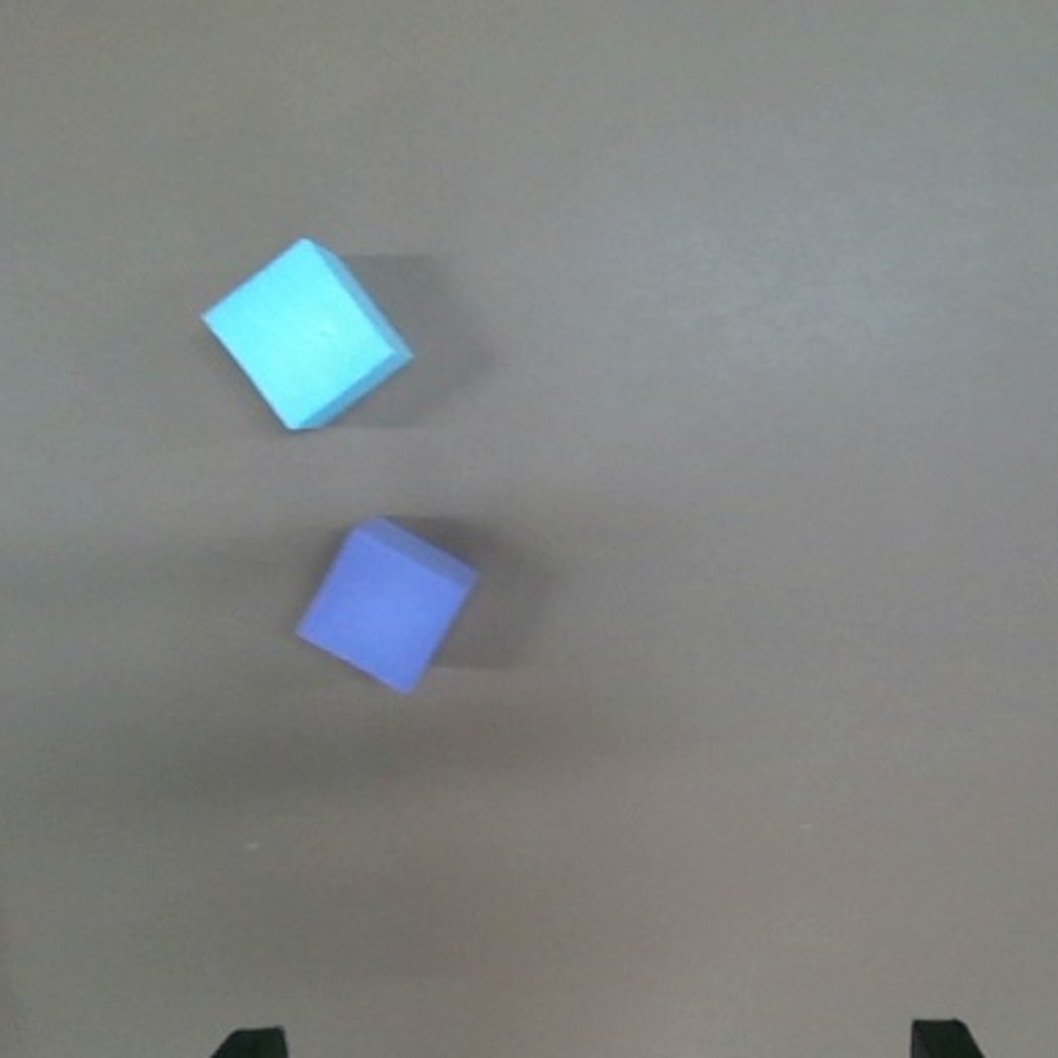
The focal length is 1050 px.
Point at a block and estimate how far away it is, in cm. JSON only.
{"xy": [313, 340], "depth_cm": 46.6}
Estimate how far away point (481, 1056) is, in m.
0.623
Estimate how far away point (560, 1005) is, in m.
0.618
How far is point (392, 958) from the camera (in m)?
0.604
